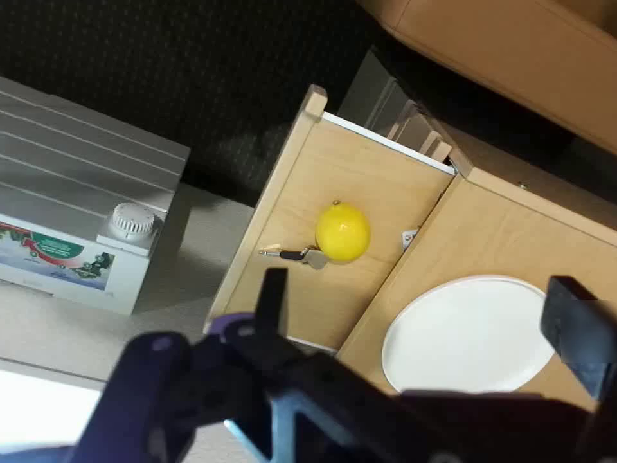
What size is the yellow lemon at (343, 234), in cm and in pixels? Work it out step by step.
Actual size ≈ 7.2 cm
Opposite edges: (322, 213), (362, 253)
Apparent size = √((362 - 322)² + (253 - 213)²) = 57 px
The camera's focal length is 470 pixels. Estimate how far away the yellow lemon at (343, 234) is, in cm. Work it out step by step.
Depth = focal length × actual size / apparent size = 470 × 7.2 / 57 = 59.4 cm
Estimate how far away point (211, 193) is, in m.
1.28
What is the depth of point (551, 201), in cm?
59.3
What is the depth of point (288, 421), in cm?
9.5
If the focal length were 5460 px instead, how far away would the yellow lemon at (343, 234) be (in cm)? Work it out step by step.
Depth = focal length × actual size / apparent size = 5460 × 7.2 / 57 = 689.7 cm
